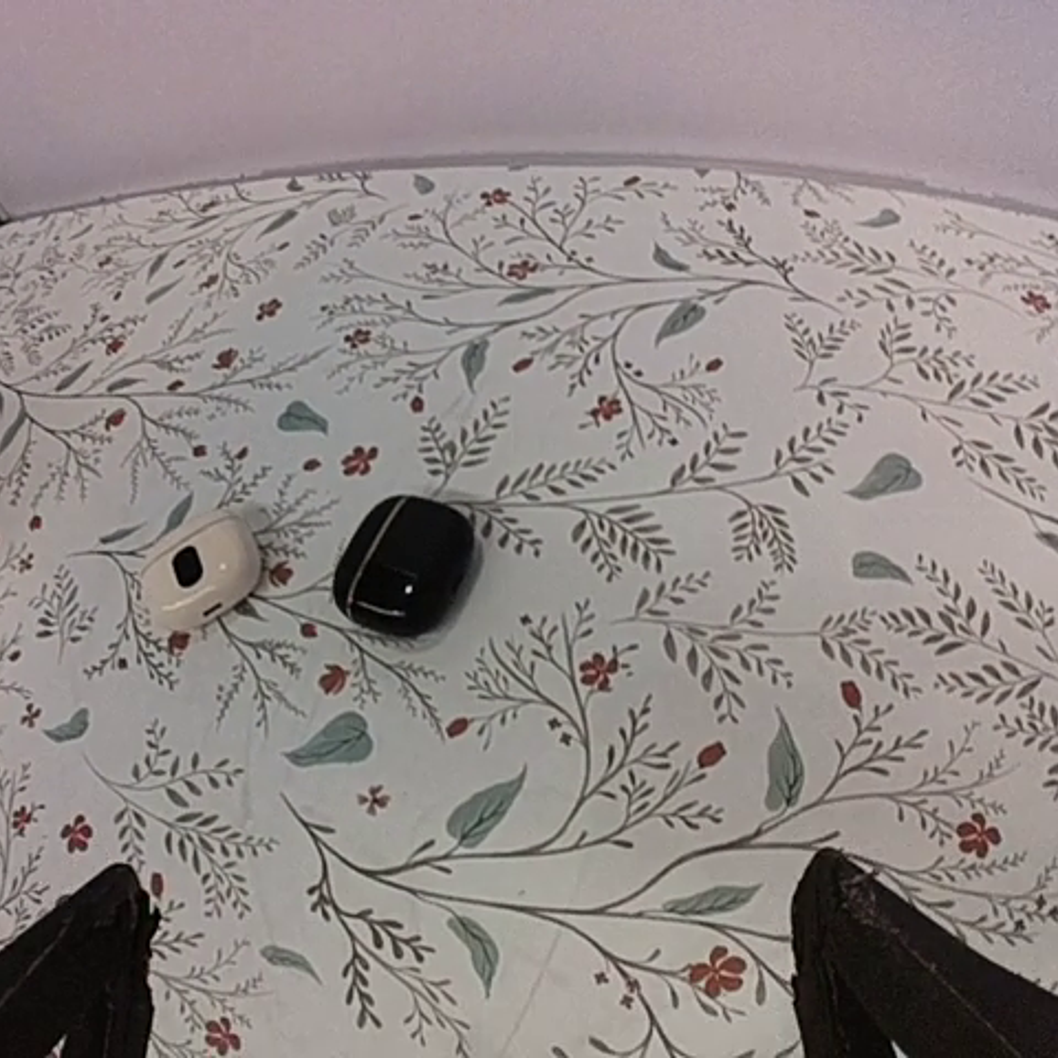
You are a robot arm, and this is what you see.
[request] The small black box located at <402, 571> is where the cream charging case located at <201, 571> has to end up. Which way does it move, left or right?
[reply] right
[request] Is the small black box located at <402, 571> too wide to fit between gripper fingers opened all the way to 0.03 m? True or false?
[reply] true
